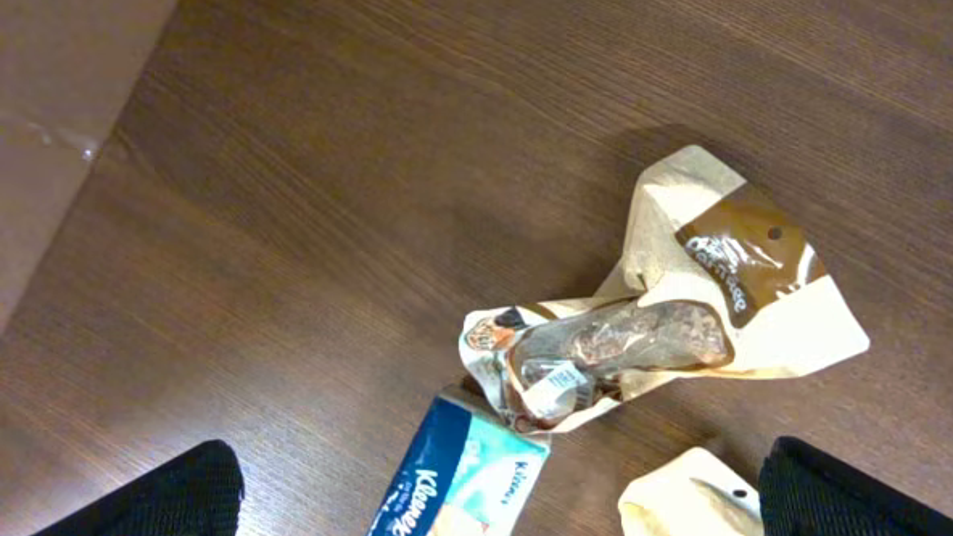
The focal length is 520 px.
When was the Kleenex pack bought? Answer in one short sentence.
I can't tell from the photo when it was bought.
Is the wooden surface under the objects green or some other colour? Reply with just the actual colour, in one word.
Brown
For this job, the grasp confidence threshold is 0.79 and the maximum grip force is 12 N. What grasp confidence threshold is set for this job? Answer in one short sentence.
The grasp confidence threshold is 0.79.
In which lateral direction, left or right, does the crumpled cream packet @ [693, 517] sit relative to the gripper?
For the crumpled cream packet @ [693, 517], it's right.
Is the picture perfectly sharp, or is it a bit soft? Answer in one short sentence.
The picture is a bit soft, with fine details slightly blurred.
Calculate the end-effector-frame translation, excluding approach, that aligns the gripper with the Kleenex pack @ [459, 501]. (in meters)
Go 0.031 m to the left and 0.167 m down.
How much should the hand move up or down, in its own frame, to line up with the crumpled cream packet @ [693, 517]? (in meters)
That's 0.180 m down, gripper frame.
